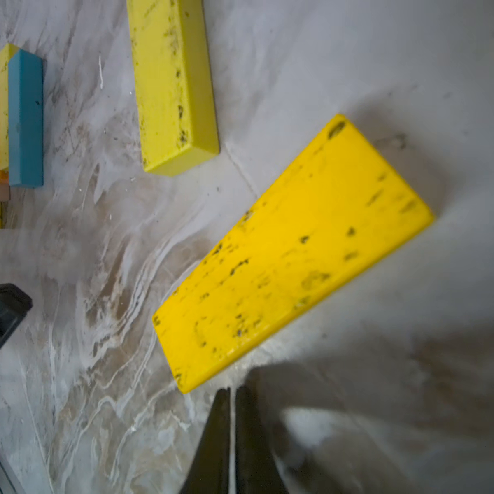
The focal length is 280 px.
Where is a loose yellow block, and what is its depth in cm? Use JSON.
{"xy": [293, 252], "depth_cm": 6.9}
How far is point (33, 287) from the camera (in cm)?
23.0
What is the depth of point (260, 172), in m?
0.091
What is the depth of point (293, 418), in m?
0.086
